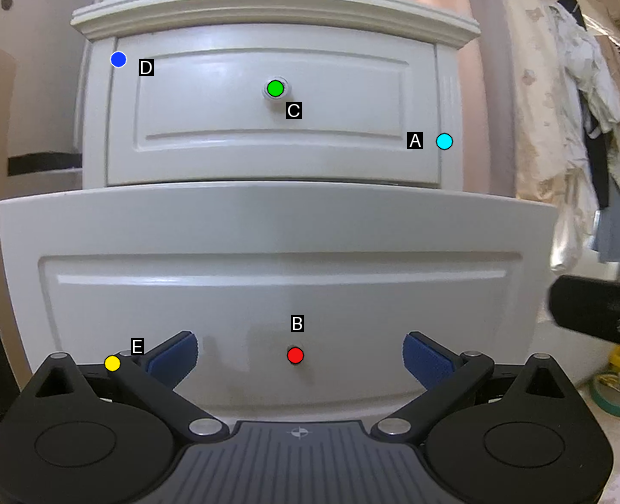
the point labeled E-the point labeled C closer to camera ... point labeled E
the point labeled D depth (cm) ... 28
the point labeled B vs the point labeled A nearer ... point labeled B
